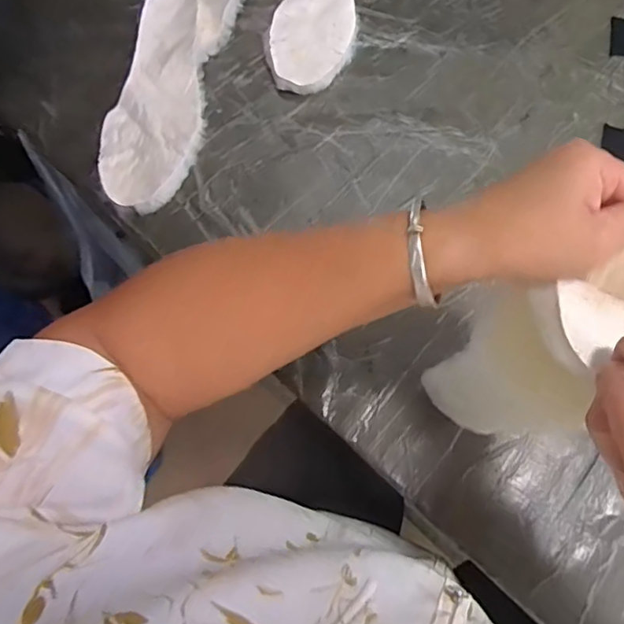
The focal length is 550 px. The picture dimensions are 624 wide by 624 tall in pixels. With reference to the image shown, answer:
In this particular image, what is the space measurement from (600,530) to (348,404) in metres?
0.222

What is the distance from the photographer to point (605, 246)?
25.0cm

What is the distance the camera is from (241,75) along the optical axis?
61.2cm

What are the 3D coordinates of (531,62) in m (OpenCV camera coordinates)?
(0.258, -0.293, 0.581)

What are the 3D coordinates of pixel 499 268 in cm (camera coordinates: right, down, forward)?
(9.3, -2.2, 26.1)

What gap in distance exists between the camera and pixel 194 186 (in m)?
0.575

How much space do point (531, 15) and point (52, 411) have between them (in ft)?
2.129

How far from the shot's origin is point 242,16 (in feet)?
2.088

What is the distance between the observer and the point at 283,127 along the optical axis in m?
0.589

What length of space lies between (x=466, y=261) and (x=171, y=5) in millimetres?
526

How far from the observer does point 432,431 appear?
1.582 ft

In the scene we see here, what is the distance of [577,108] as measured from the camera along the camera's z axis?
55.5 cm

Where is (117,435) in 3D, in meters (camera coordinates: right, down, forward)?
(-0.087, 0.053, 0.286)

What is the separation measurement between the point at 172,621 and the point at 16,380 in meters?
0.125

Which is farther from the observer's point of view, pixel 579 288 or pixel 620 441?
pixel 579 288

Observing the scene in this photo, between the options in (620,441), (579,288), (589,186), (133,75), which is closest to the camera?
(620,441)

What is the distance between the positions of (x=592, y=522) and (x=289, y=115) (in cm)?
48.0

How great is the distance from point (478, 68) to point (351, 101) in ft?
0.511

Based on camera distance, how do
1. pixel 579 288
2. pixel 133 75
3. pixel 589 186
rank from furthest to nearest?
pixel 133 75
pixel 579 288
pixel 589 186

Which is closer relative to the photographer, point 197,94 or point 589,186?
point 589,186

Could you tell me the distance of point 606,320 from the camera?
10.49 inches

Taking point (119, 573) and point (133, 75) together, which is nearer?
point (119, 573)

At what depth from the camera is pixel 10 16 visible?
2.223 feet
